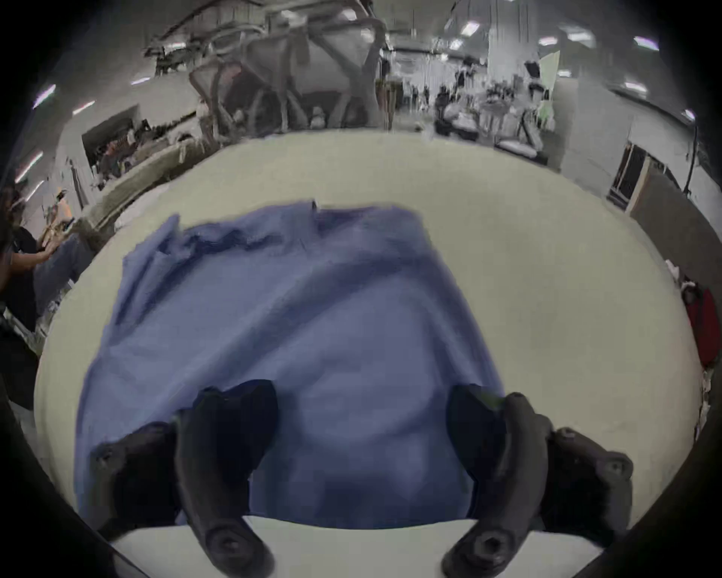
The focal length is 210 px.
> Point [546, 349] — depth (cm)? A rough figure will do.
Relative to the camera, point [546, 349] sits at a depth of 11 centimetres.
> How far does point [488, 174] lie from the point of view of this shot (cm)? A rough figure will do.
From the viewpoint of this photo, point [488, 174] is 32 centimetres away.
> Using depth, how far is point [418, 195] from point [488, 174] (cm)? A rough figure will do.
distance from point [418, 195] to point [488, 174] is roughly 21 centimetres
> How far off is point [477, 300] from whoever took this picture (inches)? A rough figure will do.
Looking through the camera, point [477, 300] is about 6 inches away.
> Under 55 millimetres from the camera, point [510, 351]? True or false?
false
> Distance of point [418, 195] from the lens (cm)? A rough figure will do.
The range from the camera to point [418, 195] is 25 centimetres.
